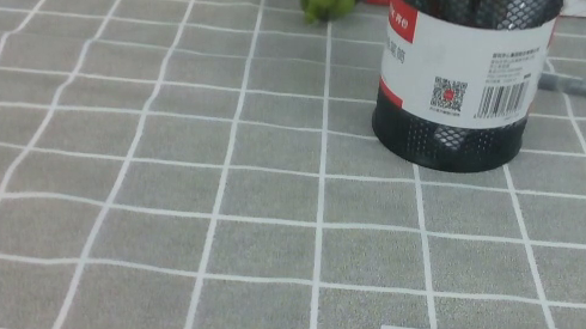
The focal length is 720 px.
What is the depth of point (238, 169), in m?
0.367
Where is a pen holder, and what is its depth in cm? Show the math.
Location: (468, 35)
Edges: (385, 44), (543, 62)
Apparent size = sqrt((543 - 385)**2 + (62 - 44)**2) = 159 px
Physical size ~ 7.8 cm
Depth = focal length * physical size / apparent size = 720 * 7.8 / 159 = 35.3 cm
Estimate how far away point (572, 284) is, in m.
0.321
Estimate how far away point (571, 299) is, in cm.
31.3
